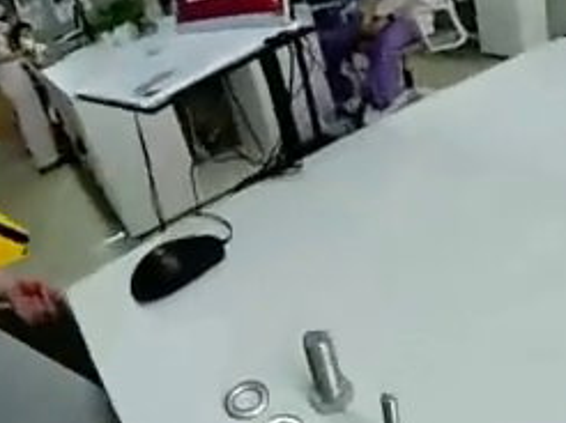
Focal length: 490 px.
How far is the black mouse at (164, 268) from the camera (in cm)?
52.8
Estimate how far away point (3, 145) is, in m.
4.84
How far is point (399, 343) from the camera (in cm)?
36.5
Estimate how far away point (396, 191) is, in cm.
55.0
